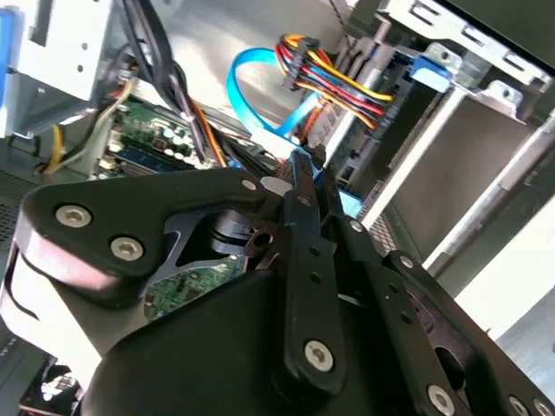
What's the camera's distance to the spot at pixel 172,91? 0.252 m
How long would a straight line from the spot at pixel 182,48 to the spot at pixel 138,96 be? 0.058 m
Which is closer: the spot at pixel 182,48, the spot at pixel 368,74? The spot at pixel 368,74
Need depth of the spot at pixel 138,96 from the camera. 0.321 m
Looking at this photo, what's the depth of the spot at pixel 128,39? 0.209 m
